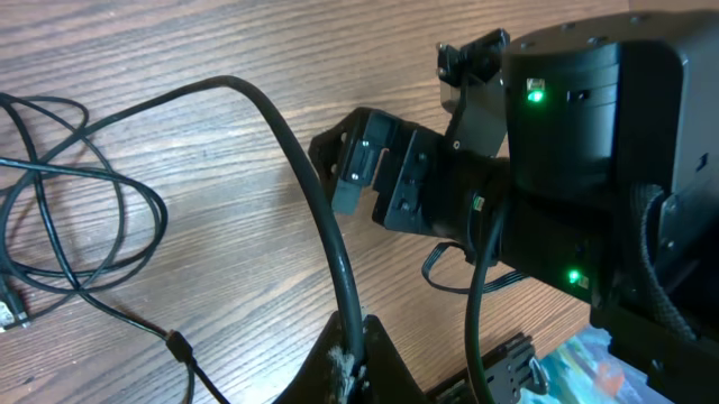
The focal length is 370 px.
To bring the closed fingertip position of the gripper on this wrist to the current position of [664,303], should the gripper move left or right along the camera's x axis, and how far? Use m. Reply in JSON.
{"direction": "right", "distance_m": 0.102}

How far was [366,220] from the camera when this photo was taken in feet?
1.361

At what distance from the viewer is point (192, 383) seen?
33.8 centimetres

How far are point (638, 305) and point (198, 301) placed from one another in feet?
1.092

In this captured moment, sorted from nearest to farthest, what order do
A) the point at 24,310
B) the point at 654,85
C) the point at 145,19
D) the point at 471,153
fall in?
the point at 654,85 → the point at 471,153 → the point at 24,310 → the point at 145,19

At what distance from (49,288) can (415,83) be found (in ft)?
1.336

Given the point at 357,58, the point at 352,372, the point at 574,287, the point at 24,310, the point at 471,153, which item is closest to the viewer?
the point at 352,372

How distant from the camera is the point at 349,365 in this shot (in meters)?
0.072

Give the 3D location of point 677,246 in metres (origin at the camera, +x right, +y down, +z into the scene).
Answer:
(0.121, 0.017, 0.137)

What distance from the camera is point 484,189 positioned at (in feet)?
0.650

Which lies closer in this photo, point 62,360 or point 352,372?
point 352,372

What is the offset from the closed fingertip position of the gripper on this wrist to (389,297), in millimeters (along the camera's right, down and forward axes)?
(34, 78, 334)

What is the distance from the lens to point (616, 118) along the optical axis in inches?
5.05

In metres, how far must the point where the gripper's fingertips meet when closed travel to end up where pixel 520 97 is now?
0.111

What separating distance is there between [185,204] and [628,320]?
1.087 ft

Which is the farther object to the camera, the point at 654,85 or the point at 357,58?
the point at 357,58

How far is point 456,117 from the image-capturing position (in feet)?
0.742

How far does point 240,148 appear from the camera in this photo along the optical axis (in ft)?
1.163

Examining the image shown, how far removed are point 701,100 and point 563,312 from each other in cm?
53.8

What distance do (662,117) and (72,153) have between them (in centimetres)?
38.0

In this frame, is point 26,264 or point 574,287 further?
point 26,264

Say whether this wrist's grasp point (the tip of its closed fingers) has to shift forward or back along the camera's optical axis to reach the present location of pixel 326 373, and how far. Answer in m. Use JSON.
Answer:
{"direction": "back", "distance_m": 0.032}

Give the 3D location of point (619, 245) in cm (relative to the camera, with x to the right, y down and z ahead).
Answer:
(10.1, 1.7, 14.1)

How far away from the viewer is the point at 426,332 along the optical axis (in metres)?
0.453

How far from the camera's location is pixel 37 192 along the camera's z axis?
285 millimetres

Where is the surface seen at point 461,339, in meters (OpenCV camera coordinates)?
(0.132, 0.180, 0.478)

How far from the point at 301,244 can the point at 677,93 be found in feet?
1.062
